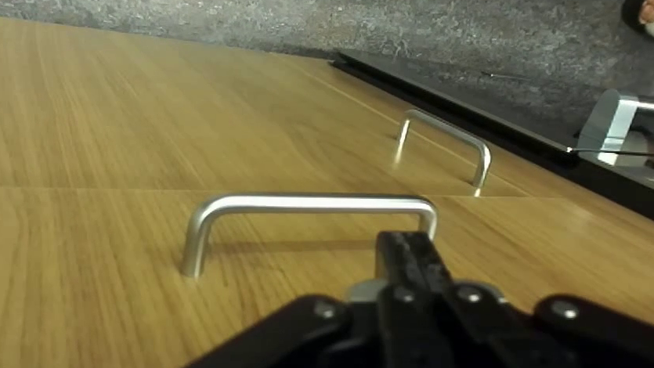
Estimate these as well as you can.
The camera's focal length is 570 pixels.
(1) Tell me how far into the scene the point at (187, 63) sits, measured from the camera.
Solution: 64.6 cm
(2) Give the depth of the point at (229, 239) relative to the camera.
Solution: 24.3 cm
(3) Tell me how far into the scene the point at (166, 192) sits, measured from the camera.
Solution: 27.2 cm
